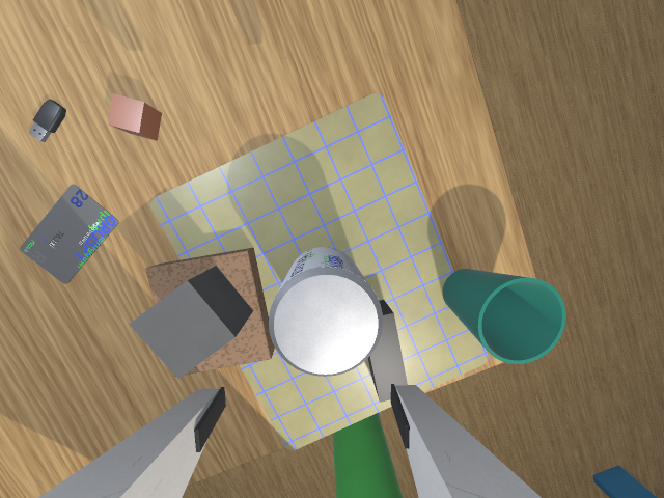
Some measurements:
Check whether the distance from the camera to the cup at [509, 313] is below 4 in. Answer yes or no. No
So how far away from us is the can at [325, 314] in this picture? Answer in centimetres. 16.8 cm
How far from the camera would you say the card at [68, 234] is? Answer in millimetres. 261 mm
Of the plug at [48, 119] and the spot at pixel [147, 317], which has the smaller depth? The spot at pixel [147, 317]
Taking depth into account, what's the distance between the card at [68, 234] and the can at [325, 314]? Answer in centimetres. 27.4 cm
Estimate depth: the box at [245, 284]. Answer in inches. 9.8 in
